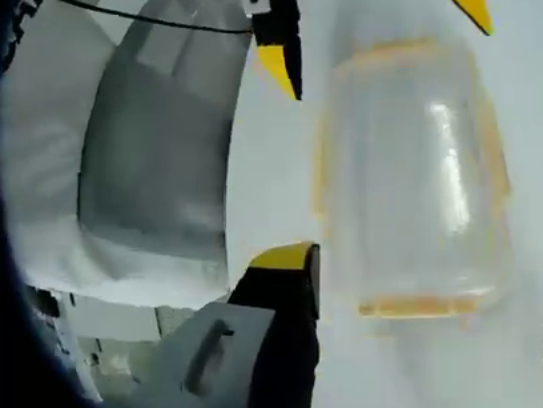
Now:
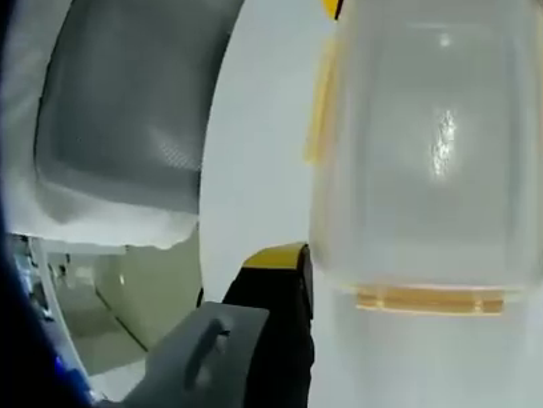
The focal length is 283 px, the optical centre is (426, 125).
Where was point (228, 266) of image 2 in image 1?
hidden
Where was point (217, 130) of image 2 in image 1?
[235, 196]
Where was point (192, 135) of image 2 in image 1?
[213, 205]
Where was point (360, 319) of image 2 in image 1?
[372, 326]
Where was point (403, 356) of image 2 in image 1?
[416, 355]
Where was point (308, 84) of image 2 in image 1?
[301, 147]
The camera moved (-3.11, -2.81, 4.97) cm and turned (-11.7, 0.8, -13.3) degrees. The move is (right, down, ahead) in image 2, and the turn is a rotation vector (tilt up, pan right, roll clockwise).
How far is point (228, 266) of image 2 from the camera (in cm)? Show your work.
Match in image 1: hidden, so can't triangulate
Estimated depth ≈ 16.9 cm
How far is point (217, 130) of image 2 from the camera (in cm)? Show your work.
Match in image 1: (235, 196)
Lens distortion: too large to triangulate
Estimated depth ≈ 19.7 cm
